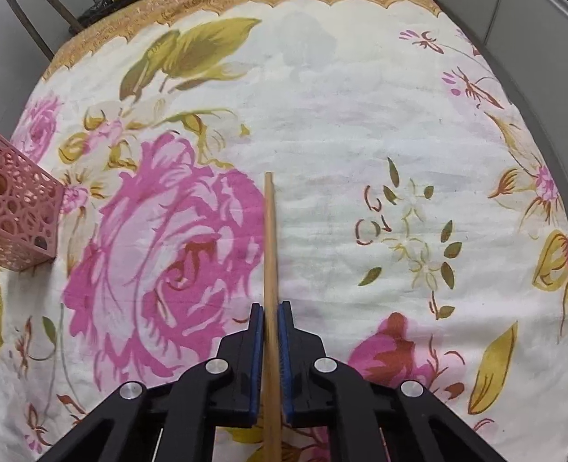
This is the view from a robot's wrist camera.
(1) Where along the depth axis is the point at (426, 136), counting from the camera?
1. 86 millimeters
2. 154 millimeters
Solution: 2
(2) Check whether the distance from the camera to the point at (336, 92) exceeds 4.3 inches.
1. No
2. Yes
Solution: 2
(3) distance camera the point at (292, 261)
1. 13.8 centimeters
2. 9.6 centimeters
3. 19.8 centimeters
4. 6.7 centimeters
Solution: 1
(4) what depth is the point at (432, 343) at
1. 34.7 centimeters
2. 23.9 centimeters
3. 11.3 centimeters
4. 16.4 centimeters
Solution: 3
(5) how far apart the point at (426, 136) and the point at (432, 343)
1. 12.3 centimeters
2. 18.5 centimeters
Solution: 1
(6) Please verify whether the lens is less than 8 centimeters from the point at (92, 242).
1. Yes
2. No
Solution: 2
